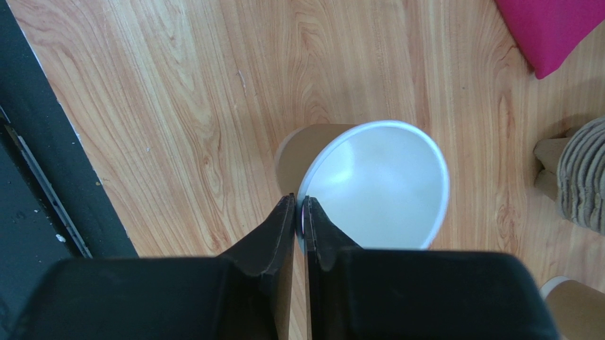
Question: whats the distance gripper tips -> the lidless brown paper cup @ [376, 184]
Roughly is fine.
Answer: 6 cm

